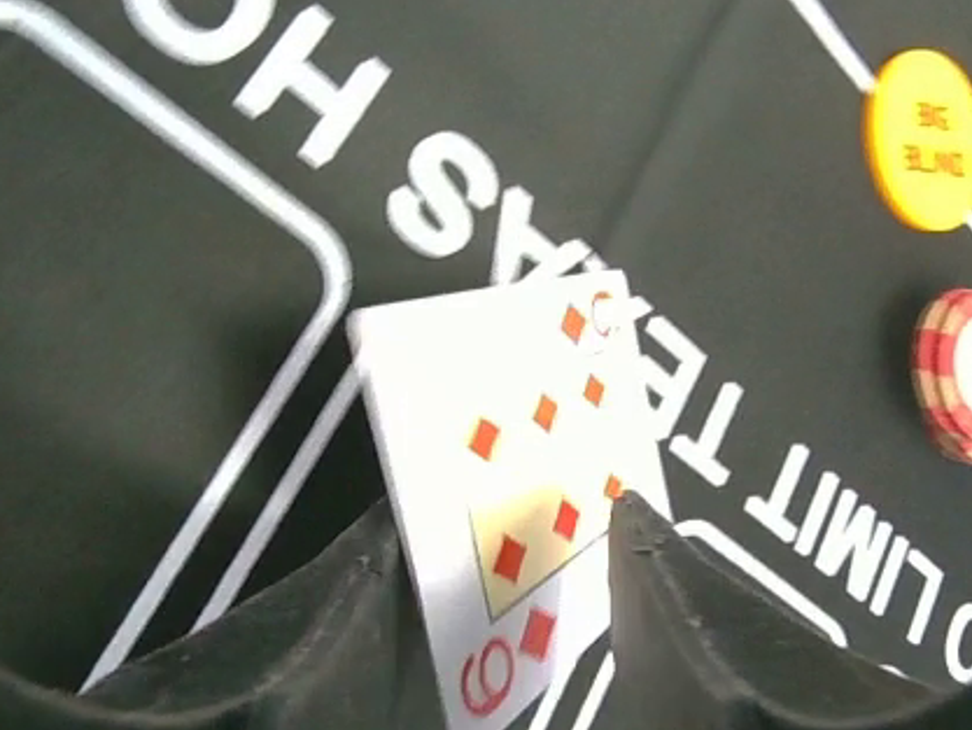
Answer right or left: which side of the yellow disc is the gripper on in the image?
left
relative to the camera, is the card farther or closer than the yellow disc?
closer
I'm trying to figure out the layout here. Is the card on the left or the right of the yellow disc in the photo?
left
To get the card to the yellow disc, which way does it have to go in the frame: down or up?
up
